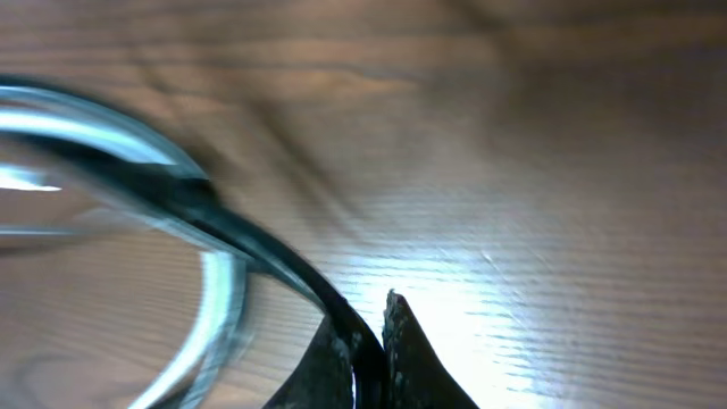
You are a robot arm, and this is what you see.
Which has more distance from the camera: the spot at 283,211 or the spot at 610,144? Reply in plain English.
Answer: Looking at the spot at 610,144 and the spot at 283,211, the one further back is the spot at 283,211.
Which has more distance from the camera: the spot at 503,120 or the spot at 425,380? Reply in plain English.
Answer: Looking at the spot at 425,380 and the spot at 503,120, the one further back is the spot at 503,120.
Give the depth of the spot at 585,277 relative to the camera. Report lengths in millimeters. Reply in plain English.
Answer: The spot at 585,277 sits 160 millimeters from the camera.
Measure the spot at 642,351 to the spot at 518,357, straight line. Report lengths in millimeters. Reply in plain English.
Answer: As the crow flies, the spot at 642,351 to the spot at 518,357 is 50 millimeters.
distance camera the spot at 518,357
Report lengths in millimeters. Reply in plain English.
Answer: From the look of it, the spot at 518,357 is 174 millimeters from the camera.
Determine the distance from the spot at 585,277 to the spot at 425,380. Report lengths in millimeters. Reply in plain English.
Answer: The real-world distance between the spot at 585,277 and the spot at 425,380 is approximately 131 millimeters.
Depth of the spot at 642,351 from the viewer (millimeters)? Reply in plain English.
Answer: The spot at 642,351 lies at roughly 156 millimeters from the camera.
